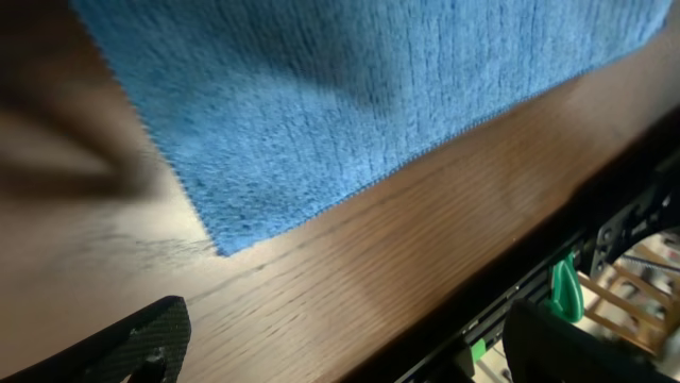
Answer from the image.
The blue cloth at (295, 94) is positioned to the gripper's left.
The fingertips would draw even with the blue cloth at (295, 94) after a forward move of 2.0 inches.
The up/down move of the end effector in its own frame that lines it up with the blue cloth at (295, 94) is 2.0 inches up.
